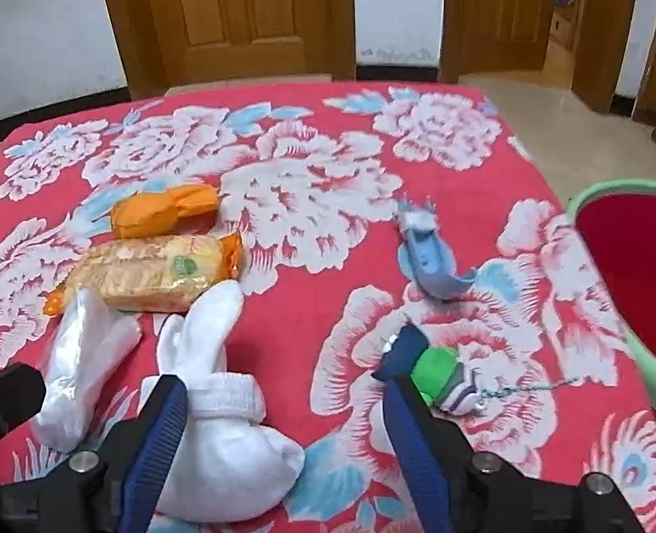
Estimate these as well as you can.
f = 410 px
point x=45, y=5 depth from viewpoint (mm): 1151
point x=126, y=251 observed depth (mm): 193
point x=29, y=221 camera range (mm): 249
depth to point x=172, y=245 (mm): 194
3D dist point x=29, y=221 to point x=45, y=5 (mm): 1680
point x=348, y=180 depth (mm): 267
